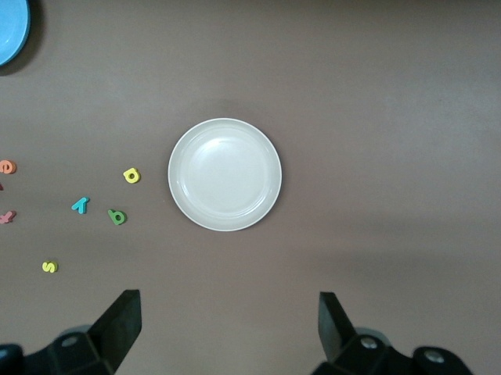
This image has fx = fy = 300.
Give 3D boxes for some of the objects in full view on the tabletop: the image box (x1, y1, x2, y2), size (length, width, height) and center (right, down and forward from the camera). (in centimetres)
1. white plate: [168, 118, 282, 231]; [19.4, 19.4, 2.0]; [-4.5, -2.1, 54.2] cm

